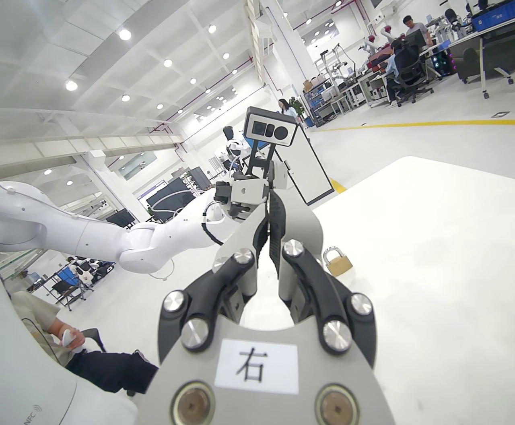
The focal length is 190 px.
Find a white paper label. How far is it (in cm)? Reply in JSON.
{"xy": [247, 365], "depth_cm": 5.9}
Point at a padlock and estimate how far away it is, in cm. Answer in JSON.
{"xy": [340, 265], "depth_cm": 35.8}
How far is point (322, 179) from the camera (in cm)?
219.9
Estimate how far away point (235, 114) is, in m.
6.408
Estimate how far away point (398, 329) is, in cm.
23.3
